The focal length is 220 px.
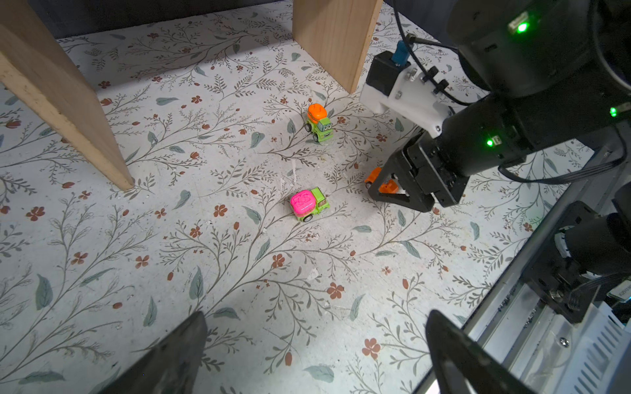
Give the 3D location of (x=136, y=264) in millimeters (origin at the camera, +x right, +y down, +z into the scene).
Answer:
(-195, 69, 240)

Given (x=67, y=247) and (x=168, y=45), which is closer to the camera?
(x=67, y=247)

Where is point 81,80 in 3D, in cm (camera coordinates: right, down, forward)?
(-32.2, -15.0, 30.3)

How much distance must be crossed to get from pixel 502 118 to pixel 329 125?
215mm

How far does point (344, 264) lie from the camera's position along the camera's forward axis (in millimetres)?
271

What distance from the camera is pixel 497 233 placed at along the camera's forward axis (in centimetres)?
32.1

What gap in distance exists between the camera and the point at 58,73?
0.745 ft

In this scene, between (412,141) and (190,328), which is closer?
(190,328)

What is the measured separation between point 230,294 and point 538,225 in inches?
17.77

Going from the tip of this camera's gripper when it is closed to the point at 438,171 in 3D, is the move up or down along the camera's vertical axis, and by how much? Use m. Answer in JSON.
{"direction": "up", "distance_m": 0.073}

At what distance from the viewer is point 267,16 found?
518 millimetres

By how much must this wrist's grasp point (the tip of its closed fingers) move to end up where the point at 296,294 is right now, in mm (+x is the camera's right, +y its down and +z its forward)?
(-21, 51, 154)

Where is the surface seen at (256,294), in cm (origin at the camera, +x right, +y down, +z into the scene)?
(-6.5, 10.0, 24.3)

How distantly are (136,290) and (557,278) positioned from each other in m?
0.506

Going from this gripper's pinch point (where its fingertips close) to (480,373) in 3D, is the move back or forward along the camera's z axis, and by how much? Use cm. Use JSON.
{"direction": "back", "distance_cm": 3.0}

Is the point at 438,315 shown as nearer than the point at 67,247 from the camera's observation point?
Yes

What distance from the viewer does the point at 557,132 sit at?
157mm

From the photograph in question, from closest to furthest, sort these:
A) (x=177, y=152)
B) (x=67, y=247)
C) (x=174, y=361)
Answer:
(x=174, y=361) < (x=67, y=247) < (x=177, y=152)

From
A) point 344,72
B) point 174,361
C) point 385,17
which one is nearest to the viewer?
point 174,361

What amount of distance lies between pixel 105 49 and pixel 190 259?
1.348 feet

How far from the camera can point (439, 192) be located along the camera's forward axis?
0.213 meters

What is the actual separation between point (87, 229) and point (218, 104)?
0.234 metres

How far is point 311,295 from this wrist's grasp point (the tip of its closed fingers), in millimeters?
164

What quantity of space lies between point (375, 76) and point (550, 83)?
130 mm

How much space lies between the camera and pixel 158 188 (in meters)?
0.284

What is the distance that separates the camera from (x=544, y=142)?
0.540 ft

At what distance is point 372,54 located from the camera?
0.504m
